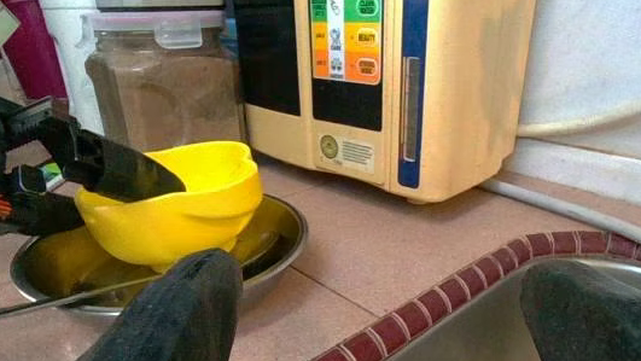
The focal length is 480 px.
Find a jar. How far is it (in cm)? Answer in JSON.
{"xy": [162, 74], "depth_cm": 38.9}
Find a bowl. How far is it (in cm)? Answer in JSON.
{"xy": [157, 231], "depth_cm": 25.0}
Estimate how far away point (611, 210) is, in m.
0.379
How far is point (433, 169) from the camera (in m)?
0.334
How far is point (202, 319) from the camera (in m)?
0.076
